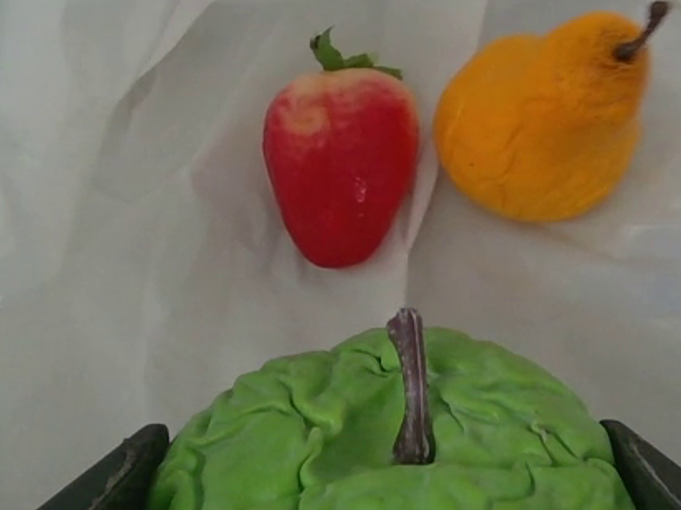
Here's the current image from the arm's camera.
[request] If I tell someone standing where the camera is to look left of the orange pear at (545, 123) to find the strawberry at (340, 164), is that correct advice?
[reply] yes
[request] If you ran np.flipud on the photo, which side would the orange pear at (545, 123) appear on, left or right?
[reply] right
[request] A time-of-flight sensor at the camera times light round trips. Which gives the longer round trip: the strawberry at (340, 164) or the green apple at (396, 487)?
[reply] the strawberry
